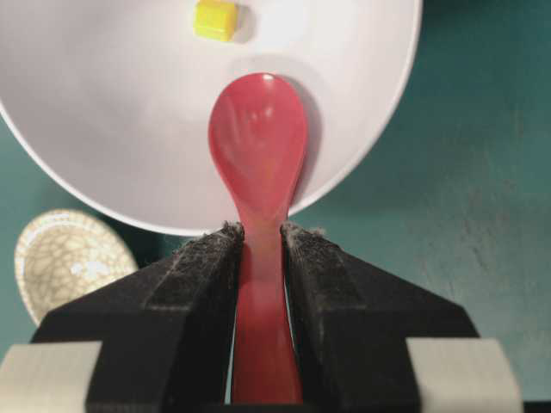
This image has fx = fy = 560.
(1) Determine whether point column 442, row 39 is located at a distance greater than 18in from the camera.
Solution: no
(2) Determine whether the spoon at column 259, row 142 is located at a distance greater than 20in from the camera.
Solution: no
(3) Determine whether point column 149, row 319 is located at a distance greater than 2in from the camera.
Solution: yes
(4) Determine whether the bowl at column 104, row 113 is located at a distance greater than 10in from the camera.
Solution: no
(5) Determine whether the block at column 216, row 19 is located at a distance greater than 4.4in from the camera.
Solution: yes
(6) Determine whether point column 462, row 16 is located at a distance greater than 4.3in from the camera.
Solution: yes
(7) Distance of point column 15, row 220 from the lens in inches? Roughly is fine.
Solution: 11
